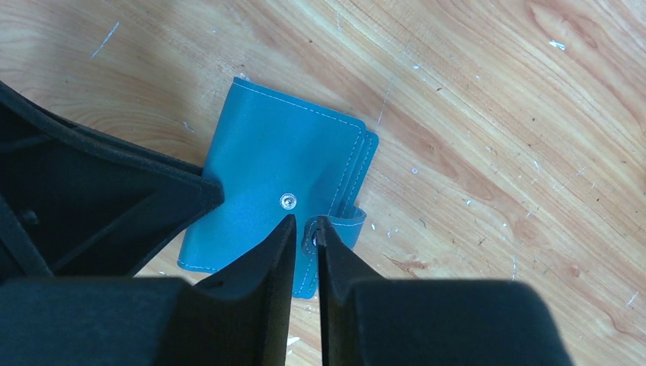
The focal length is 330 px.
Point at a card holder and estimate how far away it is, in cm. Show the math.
Location: (292, 150)
Edge pixels: (203, 171), (365, 217)
Span in pixels = √((365 − 203)² + (217 − 171)²) = 168 px
Physical span ≈ 8.9 cm
Depth = focal length × physical span ÷ span in pixels = 330 × 8.9 ÷ 168 = 17.5 cm
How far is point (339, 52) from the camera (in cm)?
17.0
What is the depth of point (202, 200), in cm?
15.9
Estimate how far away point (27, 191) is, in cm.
9.9
